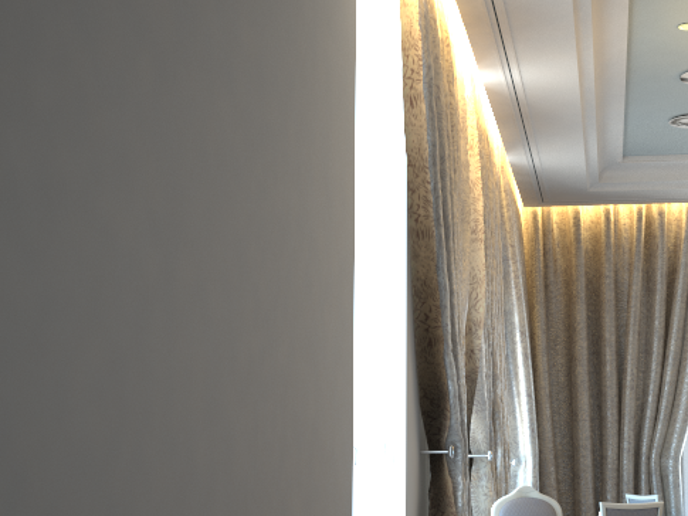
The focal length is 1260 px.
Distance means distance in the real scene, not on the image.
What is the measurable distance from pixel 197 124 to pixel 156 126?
31 centimetres

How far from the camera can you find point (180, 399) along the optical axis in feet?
10.4

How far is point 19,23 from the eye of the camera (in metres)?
2.40

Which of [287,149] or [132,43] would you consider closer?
[132,43]

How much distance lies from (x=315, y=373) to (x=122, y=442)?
1843mm

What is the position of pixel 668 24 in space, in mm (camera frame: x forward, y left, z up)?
(8395, -2193, 1581)

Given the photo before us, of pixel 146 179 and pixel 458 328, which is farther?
pixel 458 328

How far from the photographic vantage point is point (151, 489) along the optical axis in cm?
297

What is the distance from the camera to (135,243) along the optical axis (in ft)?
9.59

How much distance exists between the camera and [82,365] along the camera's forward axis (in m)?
2.62

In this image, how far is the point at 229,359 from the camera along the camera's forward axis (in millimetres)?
3587

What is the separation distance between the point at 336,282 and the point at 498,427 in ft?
15.5

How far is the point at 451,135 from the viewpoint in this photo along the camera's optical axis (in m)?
7.58

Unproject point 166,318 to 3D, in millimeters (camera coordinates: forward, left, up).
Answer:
(3106, 426, -147)

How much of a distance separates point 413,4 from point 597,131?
4.35 metres

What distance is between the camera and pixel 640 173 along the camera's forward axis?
12.1 m

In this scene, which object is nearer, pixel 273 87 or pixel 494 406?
pixel 273 87

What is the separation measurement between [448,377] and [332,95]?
2.40 meters

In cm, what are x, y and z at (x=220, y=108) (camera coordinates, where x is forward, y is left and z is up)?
(358, 34, 42)

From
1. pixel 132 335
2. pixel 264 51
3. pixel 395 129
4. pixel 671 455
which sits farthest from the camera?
pixel 671 455

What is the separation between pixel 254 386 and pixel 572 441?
9439 mm

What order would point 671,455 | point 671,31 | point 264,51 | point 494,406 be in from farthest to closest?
1. point 671,455
2. point 494,406
3. point 671,31
4. point 264,51

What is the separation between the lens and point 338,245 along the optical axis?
5055mm
